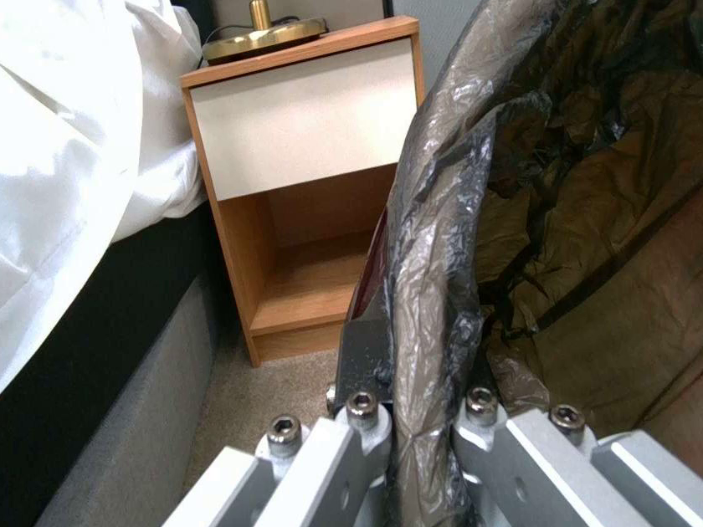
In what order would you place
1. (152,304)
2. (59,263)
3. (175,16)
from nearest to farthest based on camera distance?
(59,263) → (152,304) → (175,16)

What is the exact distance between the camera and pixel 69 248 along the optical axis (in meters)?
0.355

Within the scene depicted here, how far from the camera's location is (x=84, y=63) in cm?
37.4

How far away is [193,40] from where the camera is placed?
2.556ft

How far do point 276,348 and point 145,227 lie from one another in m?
0.326

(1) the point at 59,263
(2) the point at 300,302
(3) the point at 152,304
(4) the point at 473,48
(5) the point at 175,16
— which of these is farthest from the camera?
(2) the point at 300,302

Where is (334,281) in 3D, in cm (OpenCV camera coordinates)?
(-3.5, 2.9, 87.4)

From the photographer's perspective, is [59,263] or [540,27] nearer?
[540,27]

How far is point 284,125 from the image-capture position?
2.171 ft

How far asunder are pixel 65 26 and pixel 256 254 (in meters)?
0.523

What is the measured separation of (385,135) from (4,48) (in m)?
0.468

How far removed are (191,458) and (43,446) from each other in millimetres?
286

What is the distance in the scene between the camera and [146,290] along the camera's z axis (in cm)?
57.0

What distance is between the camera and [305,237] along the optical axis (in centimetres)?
103.7

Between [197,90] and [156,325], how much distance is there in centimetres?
27.9

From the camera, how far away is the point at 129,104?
0.397 meters

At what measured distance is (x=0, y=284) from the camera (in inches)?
11.91

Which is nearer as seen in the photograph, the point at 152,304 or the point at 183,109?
the point at 152,304

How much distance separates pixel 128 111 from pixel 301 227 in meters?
0.639

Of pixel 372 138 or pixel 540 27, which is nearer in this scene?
pixel 540 27

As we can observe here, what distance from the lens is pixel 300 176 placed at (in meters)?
0.690

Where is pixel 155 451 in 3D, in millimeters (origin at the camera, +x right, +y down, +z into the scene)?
(-261, 188, 547)

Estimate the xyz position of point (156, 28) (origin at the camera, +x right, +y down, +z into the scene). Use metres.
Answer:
(-0.296, -0.268, 0.634)
